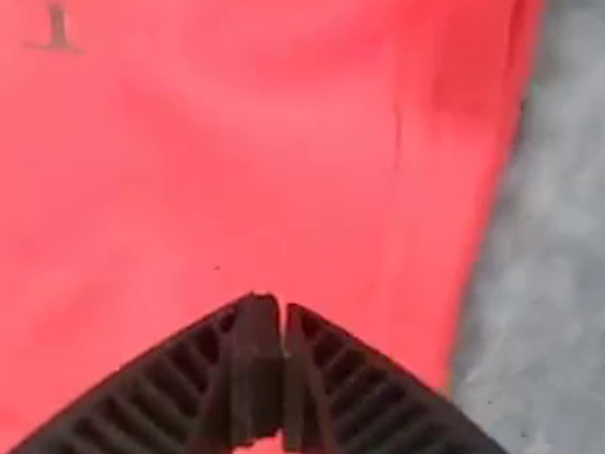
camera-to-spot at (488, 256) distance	21.7 centimetres
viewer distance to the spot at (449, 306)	20.4 centimetres
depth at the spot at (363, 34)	18.5 centimetres
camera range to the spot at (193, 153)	20.0 centimetres
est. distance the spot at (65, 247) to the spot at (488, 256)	9.5 centimetres
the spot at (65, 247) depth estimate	21.0 centimetres
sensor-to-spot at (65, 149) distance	20.2 centimetres
